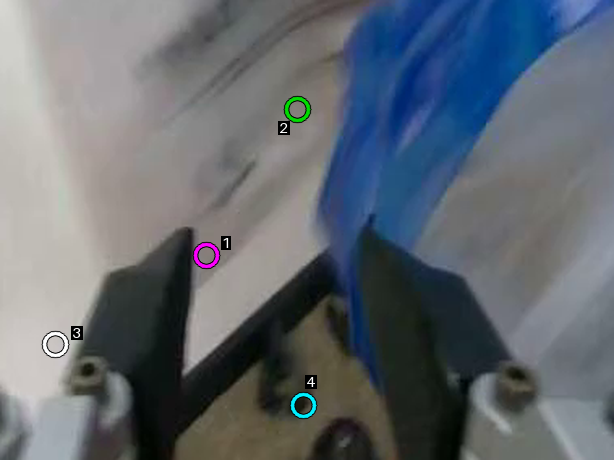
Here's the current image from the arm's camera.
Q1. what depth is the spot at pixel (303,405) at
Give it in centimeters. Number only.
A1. 51.9

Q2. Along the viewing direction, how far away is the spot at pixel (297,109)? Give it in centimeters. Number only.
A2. 37.3

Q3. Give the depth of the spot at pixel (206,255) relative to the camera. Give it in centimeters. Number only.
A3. 33.7

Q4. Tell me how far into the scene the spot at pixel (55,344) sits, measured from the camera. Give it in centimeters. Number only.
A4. 35.4

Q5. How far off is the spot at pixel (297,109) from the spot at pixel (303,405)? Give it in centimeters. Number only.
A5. 24.2

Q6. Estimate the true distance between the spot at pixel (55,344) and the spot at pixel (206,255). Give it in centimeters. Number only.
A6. 12.5

